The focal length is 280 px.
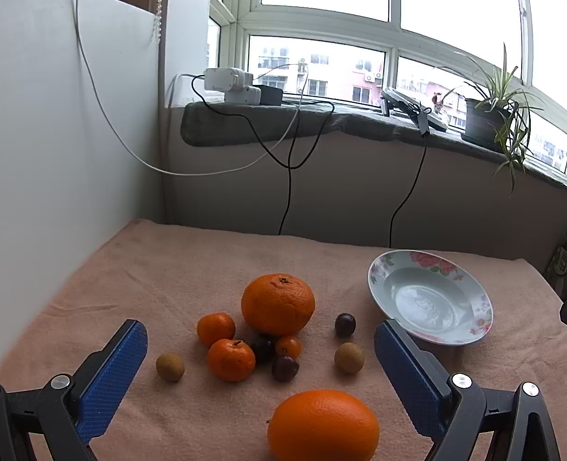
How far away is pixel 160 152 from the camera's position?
0.541m

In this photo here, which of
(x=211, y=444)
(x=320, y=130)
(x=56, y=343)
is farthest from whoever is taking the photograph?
(x=320, y=130)

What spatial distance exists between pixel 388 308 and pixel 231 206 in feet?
1.285

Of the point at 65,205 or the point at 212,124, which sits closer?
the point at 65,205

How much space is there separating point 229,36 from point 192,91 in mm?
695

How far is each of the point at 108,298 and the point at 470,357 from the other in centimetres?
43.4

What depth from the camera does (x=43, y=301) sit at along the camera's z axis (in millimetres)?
235

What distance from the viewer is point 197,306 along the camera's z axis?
0.298 m

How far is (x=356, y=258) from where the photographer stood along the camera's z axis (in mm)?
419

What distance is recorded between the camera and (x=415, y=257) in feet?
1.252

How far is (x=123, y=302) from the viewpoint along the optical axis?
0.931ft

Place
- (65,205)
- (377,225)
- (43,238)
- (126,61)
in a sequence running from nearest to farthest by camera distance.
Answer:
1. (43,238)
2. (65,205)
3. (126,61)
4. (377,225)

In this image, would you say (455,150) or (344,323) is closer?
(344,323)

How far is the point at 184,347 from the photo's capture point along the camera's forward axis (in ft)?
0.803

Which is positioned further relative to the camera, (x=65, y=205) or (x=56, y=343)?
(x=65, y=205)

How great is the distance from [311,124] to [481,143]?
447 mm

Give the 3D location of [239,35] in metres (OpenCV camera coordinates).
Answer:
(-0.176, -0.872, 1.028)

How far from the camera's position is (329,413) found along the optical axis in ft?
0.475

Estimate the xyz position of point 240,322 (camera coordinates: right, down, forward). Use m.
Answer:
(-0.045, 0.097, 0.286)

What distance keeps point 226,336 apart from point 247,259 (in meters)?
0.158

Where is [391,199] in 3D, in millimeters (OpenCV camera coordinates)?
(227, -65, 562)

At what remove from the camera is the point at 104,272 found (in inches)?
12.54

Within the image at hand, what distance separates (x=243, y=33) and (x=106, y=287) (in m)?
1.209
